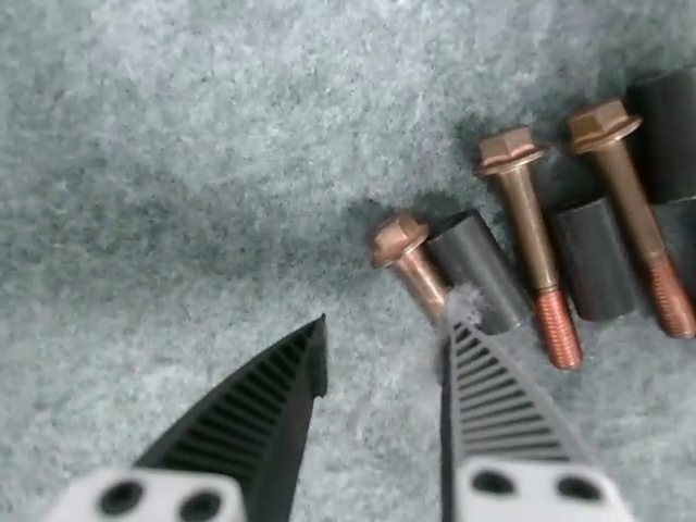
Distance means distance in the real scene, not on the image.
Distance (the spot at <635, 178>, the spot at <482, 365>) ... 2.8 inches
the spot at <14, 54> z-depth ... 5.7 inches
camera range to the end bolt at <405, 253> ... 5.3 inches
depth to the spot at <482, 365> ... 4.2 inches
